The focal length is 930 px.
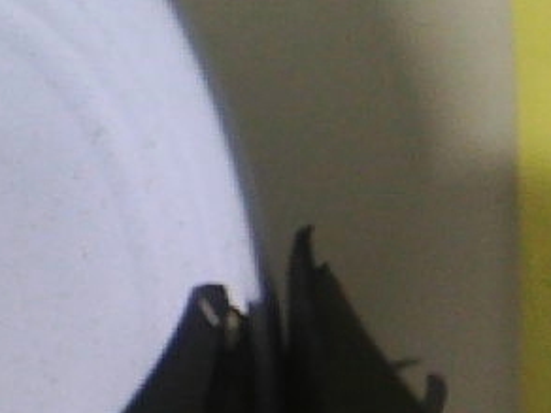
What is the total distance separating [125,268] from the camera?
15.1 cm

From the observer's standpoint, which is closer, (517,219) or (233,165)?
(233,165)

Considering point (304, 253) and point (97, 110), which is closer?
point (304, 253)

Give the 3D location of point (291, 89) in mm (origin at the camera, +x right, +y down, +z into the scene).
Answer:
(3, -24, 190)

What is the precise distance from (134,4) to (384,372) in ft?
0.231

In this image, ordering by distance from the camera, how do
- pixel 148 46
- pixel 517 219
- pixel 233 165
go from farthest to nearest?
1. pixel 517 219
2. pixel 148 46
3. pixel 233 165

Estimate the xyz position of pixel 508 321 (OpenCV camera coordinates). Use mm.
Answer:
(39, 19, 162)

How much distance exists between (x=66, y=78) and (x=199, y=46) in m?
0.040

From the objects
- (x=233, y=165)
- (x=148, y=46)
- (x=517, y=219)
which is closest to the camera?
(x=233, y=165)

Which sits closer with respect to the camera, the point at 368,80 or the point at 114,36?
the point at 114,36

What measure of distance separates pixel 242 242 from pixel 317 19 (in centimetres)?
9.0

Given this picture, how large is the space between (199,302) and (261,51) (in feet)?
0.324

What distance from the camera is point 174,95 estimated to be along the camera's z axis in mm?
135

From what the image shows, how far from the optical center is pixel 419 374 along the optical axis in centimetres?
16.9

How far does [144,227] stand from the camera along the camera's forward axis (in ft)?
0.484

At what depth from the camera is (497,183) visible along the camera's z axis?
0.546 ft

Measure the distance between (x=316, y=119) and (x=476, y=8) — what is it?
3.8cm

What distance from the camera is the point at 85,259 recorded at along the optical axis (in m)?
0.156

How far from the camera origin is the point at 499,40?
0.170m

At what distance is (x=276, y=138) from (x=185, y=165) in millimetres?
56

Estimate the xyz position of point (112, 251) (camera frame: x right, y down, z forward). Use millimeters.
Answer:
(-27, 7, 153)

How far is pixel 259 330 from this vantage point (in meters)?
0.101

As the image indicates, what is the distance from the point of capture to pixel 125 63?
0.144m
